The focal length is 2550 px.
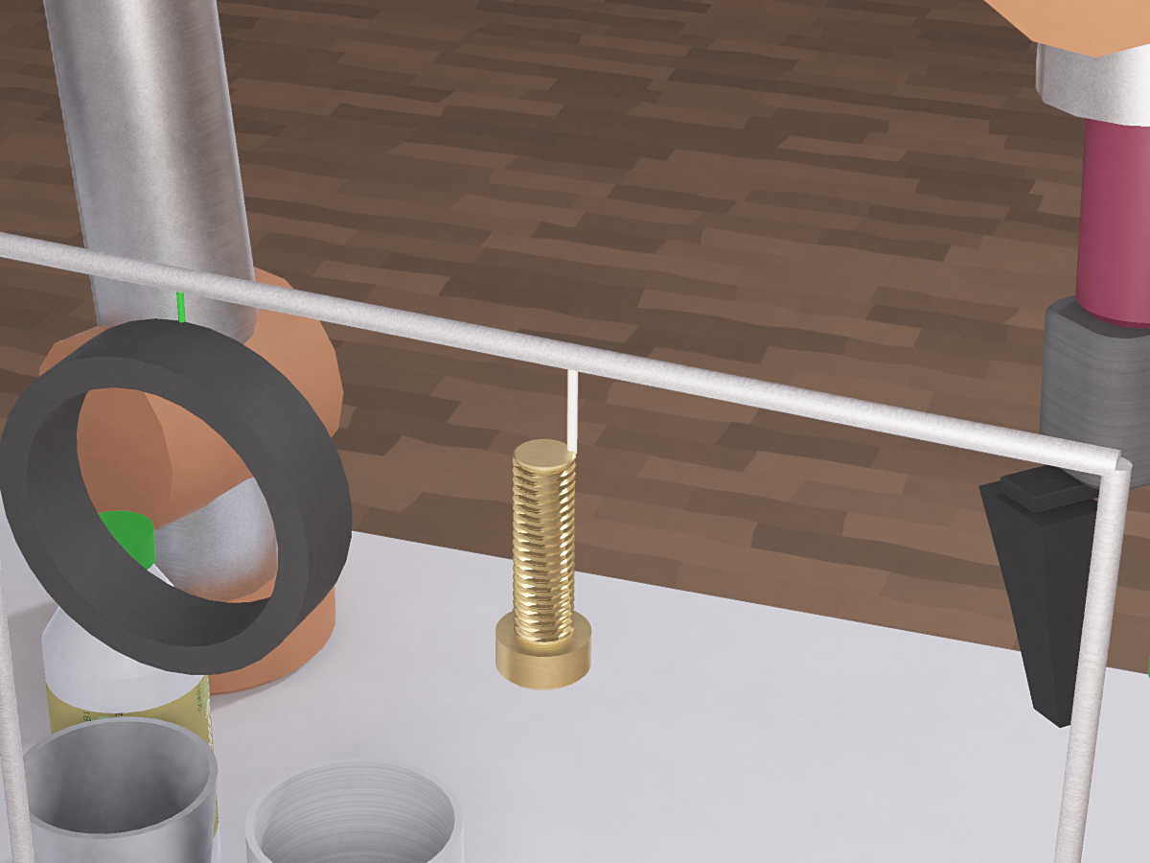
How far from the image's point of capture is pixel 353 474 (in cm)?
260.9

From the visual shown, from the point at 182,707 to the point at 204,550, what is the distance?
161 mm

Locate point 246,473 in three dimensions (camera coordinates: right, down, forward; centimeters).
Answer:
(-14.5, 1.8, 112.7)

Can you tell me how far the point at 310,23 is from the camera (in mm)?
3820

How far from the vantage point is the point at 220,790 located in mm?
1091

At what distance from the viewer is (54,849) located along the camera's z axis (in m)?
0.914

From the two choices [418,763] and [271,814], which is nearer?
[271,814]

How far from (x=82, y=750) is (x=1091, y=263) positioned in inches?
16.98

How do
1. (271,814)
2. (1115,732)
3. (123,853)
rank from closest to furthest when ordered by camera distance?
1. (123,853)
2. (271,814)
3. (1115,732)

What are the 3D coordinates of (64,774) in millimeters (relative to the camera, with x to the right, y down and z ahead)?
(-193, 130, 966)

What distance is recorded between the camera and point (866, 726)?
1.138 metres

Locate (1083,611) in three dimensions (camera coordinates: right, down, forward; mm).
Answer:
(161, 57, 807)

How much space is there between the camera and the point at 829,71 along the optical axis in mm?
3660

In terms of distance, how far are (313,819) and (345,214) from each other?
7.385 ft

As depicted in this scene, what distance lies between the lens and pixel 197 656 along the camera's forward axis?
67.9 cm

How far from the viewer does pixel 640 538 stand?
250.2cm

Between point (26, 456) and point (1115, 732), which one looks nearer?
point (26, 456)

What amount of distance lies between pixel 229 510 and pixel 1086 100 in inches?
20.50

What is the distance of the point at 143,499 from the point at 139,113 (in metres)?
0.169

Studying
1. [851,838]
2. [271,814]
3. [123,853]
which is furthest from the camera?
[851,838]

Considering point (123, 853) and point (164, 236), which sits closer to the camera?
point (123, 853)

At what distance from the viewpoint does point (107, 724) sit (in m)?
0.969

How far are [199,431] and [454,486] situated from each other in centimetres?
149.7
